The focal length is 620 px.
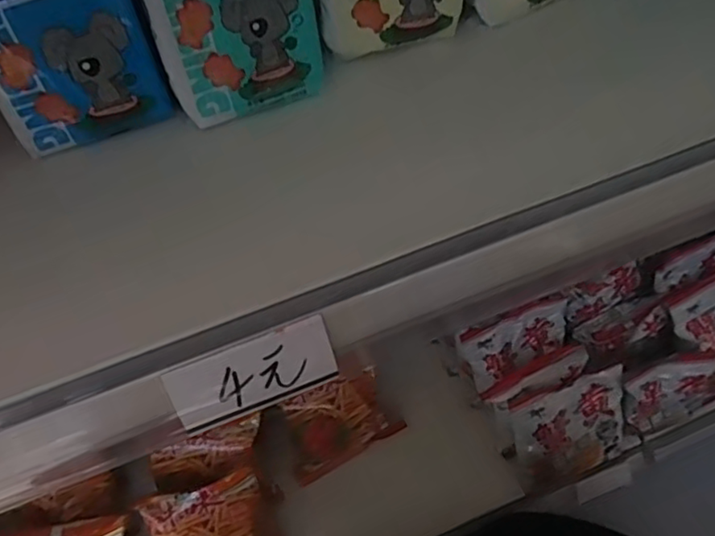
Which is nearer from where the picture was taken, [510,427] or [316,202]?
[316,202]

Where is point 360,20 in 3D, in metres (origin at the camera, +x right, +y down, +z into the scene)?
(0.002, -0.143, 0.360)

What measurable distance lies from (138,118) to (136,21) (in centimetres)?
5.4

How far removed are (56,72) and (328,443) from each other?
0.518 meters

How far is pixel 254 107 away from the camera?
0.355 meters

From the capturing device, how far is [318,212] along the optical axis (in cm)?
39.4

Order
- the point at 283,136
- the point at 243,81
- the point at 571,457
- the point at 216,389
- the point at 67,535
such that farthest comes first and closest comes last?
the point at 571,457, the point at 67,535, the point at 283,136, the point at 243,81, the point at 216,389

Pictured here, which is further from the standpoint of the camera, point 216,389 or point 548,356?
point 548,356

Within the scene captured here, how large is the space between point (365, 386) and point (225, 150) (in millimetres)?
407

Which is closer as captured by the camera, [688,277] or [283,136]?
[283,136]

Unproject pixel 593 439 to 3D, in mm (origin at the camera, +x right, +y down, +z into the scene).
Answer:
(260, 189, 695)

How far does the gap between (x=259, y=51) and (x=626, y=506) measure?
839mm

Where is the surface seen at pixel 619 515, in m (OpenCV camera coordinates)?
(0.372, 0.351, 0.897)

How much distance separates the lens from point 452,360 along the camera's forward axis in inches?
31.47

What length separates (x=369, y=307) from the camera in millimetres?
295

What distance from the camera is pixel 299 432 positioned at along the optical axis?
70.9cm

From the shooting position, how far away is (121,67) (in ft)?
1.089

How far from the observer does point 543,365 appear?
0.697m

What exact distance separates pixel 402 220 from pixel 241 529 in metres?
0.415

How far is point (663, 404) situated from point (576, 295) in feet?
0.498

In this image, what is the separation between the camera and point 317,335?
0.959ft

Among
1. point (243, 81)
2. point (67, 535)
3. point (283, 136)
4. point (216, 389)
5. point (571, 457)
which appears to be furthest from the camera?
point (571, 457)

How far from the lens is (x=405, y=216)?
39.2cm
